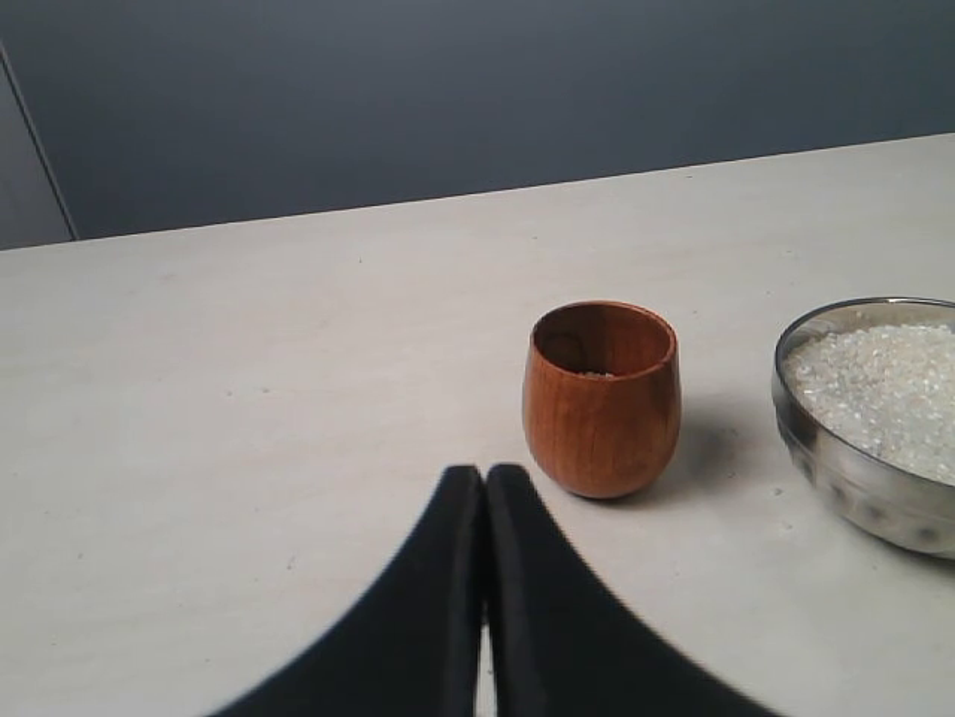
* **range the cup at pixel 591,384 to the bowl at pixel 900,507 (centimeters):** 13
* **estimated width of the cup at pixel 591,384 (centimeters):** 7
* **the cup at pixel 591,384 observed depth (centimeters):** 31
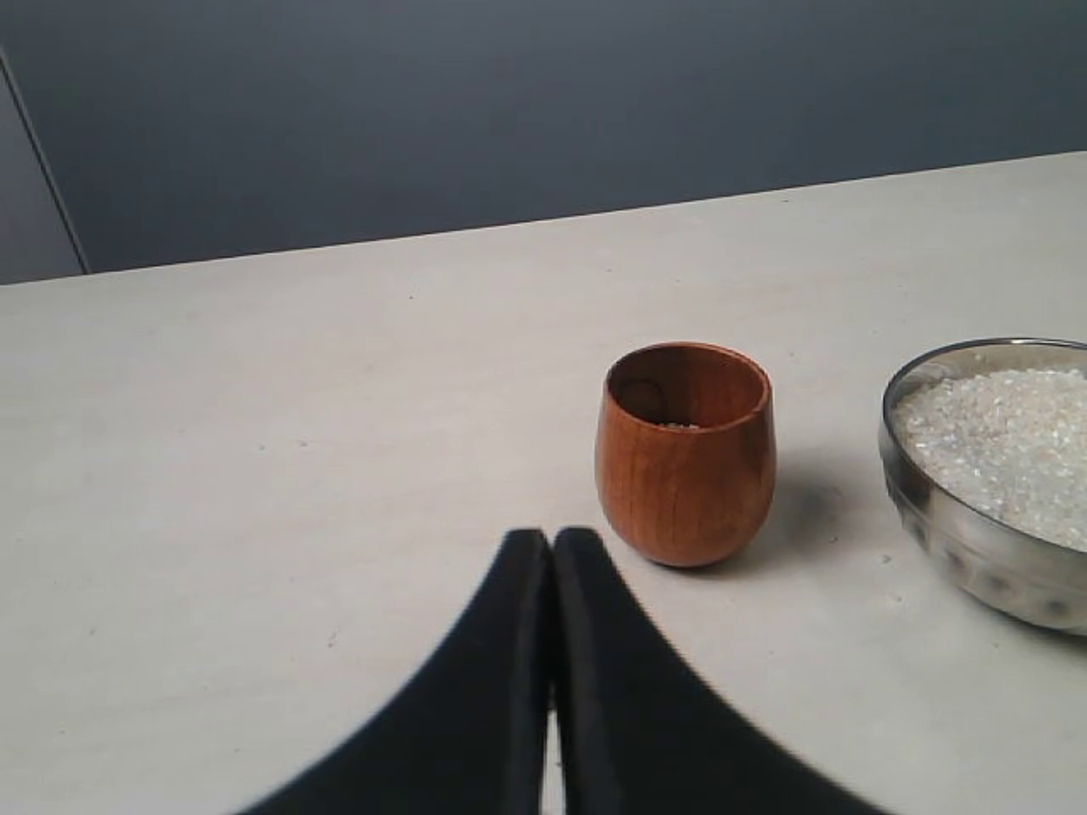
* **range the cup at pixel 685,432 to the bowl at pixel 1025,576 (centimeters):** 12
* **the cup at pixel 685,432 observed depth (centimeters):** 31
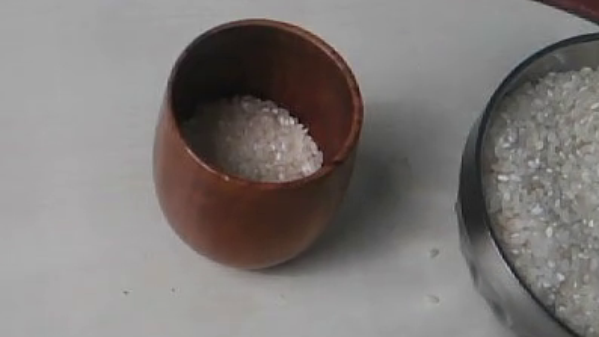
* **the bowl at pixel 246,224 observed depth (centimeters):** 26
